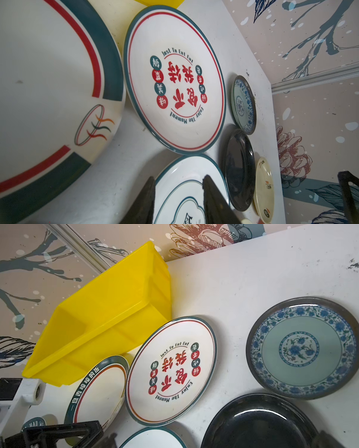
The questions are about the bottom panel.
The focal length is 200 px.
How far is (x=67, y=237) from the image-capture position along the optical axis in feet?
2.523

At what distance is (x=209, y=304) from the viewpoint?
0.434 m

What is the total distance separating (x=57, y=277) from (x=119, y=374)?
0.478 metres

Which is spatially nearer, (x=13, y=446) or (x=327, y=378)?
(x=327, y=378)

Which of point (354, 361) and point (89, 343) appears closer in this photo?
point (354, 361)

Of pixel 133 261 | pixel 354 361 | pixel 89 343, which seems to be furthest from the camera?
pixel 133 261

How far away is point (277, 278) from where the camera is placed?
0.355m

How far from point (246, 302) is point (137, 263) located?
1.171ft

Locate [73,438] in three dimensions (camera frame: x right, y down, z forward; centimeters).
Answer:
(-15.0, 14.0, 33.6)

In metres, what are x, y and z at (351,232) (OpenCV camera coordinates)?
(0.308, -0.173, 0.305)

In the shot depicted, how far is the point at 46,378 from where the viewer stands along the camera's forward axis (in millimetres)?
566

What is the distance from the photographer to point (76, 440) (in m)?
0.331

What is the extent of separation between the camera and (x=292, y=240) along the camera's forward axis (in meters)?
0.383

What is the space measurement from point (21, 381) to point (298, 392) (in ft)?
1.250

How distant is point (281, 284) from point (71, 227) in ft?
2.405

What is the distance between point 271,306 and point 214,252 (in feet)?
0.889

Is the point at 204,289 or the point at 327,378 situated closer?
the point at 327,378

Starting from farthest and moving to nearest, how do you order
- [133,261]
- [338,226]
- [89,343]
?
[133,261], [89,343], [338,226]

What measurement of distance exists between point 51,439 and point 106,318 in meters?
0.443

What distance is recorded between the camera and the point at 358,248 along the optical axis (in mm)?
281

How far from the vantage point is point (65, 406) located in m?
0.557

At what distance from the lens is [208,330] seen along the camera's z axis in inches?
14.40

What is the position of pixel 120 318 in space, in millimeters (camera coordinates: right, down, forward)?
(-112, -33, 433)
